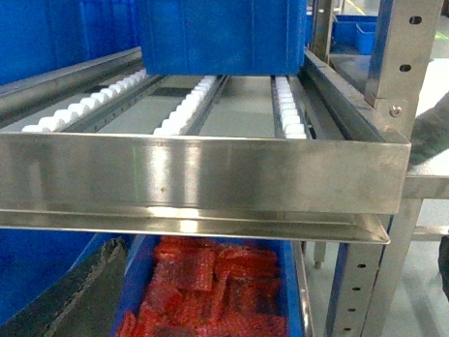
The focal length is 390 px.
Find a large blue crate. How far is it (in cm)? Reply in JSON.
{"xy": [229, 28], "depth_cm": 75.3}
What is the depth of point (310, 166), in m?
0.328
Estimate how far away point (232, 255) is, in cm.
91.3
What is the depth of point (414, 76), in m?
0.417
